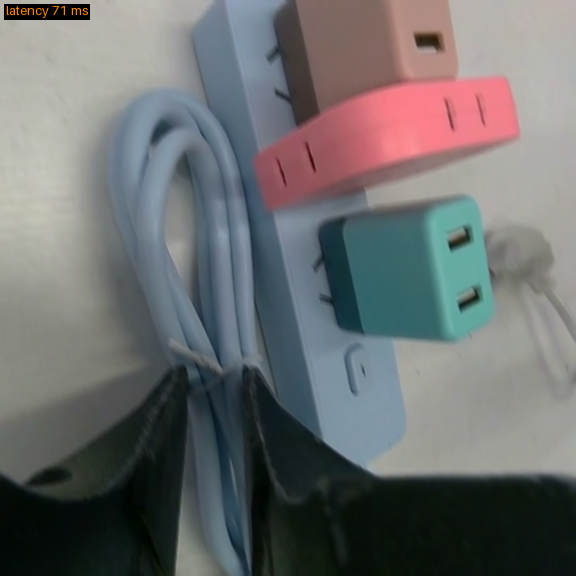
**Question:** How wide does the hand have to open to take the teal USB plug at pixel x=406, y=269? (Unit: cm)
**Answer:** Something like 4.9 cm.

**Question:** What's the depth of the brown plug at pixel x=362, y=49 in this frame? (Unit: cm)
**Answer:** Maybe 12.6 cm.

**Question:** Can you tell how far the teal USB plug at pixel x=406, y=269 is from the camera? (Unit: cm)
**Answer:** Approximately 13.7 cm.

